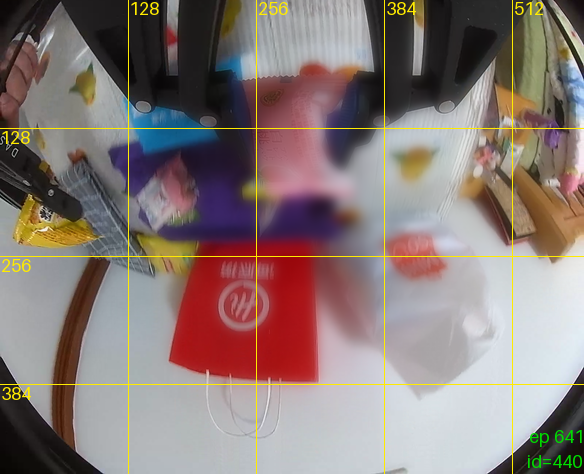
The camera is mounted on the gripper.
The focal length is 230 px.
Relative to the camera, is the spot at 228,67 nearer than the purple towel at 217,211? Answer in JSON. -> {"result": true}
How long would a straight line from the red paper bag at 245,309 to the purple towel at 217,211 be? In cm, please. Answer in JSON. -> {"result_cm": 17.8}
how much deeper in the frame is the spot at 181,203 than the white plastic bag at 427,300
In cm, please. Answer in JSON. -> {"result_cm": 5.0}
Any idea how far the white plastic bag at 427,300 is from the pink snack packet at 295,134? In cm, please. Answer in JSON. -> {"result_cm": 26.6}
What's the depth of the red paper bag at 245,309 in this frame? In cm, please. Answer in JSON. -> {"result_cm": 32.5}
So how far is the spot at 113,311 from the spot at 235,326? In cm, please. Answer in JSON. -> {"result_cm": 44.6}
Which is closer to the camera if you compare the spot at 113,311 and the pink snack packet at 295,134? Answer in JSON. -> {"result": "pink snack packet at 295,134"}
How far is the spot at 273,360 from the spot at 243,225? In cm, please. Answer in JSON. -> {"result_cm": 23.8}
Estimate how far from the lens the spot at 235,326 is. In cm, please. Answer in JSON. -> {"result_cm": 30.6}
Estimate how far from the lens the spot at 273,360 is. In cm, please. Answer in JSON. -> {"result_cm": 26.7}
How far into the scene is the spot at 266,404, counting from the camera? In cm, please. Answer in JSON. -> {"result_cm": 29.0}
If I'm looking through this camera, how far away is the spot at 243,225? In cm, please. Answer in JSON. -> {"result_cm": 40.2}
